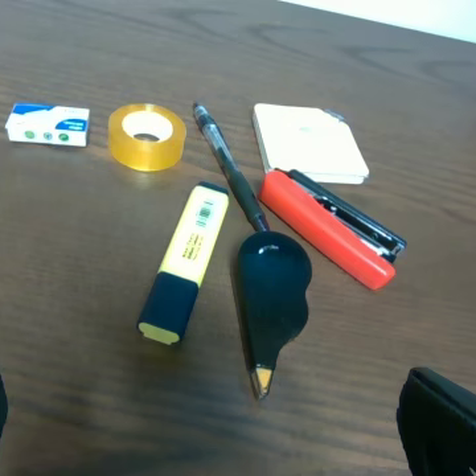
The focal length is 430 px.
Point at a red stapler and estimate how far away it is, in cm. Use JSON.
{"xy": [347, 236], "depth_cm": 27.0}
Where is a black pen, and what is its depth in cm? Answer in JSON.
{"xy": [241, 191], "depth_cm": 29.6}
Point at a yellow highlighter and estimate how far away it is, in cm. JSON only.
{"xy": [164, 316], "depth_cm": 21.8}
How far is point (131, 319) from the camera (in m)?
0.231
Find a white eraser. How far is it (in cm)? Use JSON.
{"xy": [41, 124], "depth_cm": 29.3}
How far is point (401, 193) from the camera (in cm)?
33.8
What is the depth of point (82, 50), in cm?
38.6
